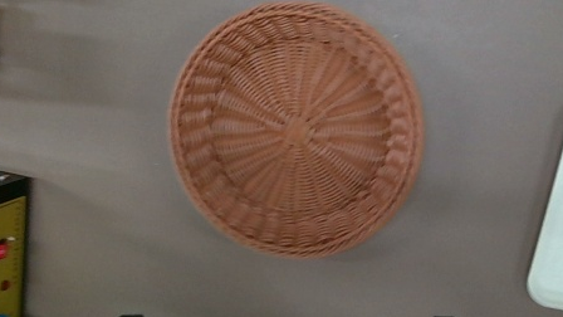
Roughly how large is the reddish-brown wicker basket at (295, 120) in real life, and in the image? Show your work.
Actual size ≈ 29.0 cm
Edges: (296, 3), (296, 255)
Apparent size = 255 - 3 = 252 px
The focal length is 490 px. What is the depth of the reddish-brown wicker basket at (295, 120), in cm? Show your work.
Distance from the camera = focal length × actual size / apparent size = 490 × 29.0 / 252 = 56.4 cm
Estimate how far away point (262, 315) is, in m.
0.66
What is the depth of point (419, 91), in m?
0.58
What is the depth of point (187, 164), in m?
0.58
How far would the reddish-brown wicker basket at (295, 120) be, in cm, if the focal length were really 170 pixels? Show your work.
Distance from the camera = focal length × actual size / apparent size = 170 × 29.0 / 252 = 19.6 cm
